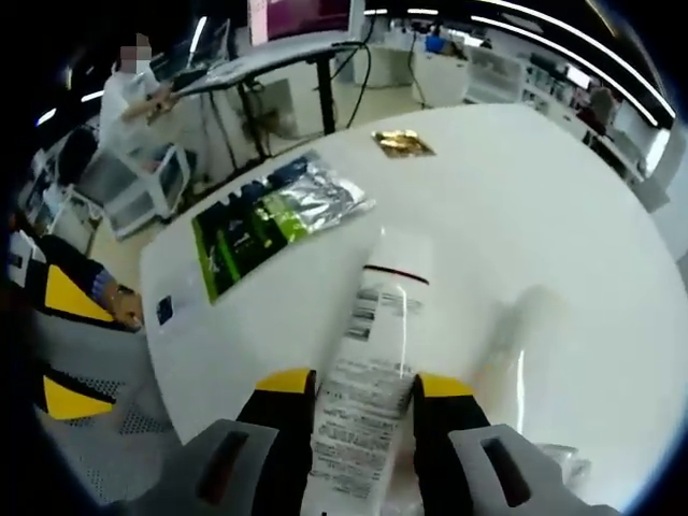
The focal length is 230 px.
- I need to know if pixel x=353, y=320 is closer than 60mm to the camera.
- No
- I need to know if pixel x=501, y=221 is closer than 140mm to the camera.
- No
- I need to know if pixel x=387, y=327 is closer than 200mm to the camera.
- Yes
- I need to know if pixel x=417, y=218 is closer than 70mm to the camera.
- No
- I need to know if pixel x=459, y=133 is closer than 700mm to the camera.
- Yes
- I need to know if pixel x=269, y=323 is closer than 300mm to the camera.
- Yes
